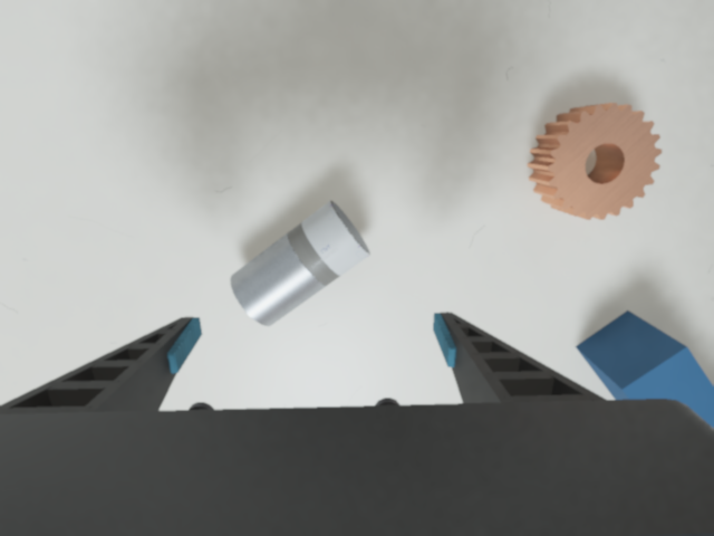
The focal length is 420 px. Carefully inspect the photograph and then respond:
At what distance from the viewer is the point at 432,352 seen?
19.6cm

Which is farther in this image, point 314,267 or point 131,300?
point 131,300

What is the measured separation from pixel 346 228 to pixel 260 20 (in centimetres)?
8.2

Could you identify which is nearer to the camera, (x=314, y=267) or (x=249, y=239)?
(x=314, y=267)

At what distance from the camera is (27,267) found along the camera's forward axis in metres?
0.178

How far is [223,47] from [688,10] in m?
0.172

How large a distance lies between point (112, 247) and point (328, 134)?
10.1cm

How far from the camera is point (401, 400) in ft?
0.668

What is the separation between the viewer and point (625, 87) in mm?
164

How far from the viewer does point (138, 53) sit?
15.6 centimetres

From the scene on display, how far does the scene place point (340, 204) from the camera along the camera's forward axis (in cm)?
17.5

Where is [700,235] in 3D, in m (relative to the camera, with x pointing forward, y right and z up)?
(0.183, 0.148, 0.014)

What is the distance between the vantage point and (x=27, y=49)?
0.506ft

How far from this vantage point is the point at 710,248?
185mm

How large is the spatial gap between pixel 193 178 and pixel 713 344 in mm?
246

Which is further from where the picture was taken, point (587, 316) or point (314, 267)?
point (587, 316)

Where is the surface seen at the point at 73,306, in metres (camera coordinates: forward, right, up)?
(0.184, -0.123, -0.017)

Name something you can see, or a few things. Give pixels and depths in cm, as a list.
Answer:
- gear [610, 168]: 16.2 cm
- battery [298, 265]: 15.5 cm
- block [647, 365]: 16.5 cm
